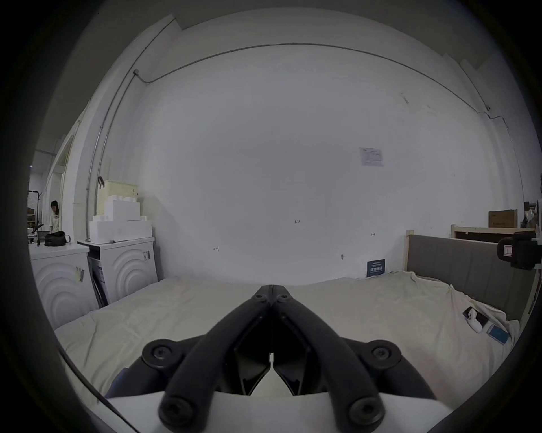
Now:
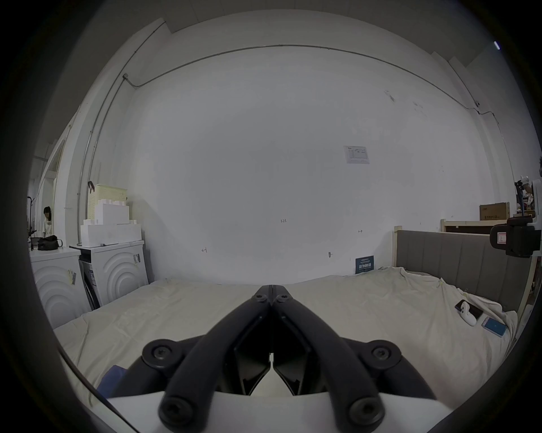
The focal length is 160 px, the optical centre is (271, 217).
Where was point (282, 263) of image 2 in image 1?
[294, 264]
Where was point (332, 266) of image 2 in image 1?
[344, 268]
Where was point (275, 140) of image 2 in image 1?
[290, 140]
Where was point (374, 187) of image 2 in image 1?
[388, 191]
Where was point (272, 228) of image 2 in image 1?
[285, 229]
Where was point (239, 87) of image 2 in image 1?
[253, 85]
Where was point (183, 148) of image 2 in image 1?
[196, 145]
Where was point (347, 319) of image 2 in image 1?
[359, 323]
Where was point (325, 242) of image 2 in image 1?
[338, 244]
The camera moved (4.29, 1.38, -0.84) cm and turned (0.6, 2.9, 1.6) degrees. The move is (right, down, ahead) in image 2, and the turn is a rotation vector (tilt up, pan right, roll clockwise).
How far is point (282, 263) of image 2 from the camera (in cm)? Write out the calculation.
Same point in image 1: (294, 264)
Lens distortion: small
Without the rotation = (294, 264) rotated by (-0.6, -2.9, -1.6) degrees = (287, 265)
Parallax in x = 287 - 282 = 5 px, too small to triangulate
Depth by eye: about 115.2 cm
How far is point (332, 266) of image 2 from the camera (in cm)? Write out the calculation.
Same point in image 1: (344, 268)
Lens distortion: too large to triangulate
Depth by eye: about 113.3 cm
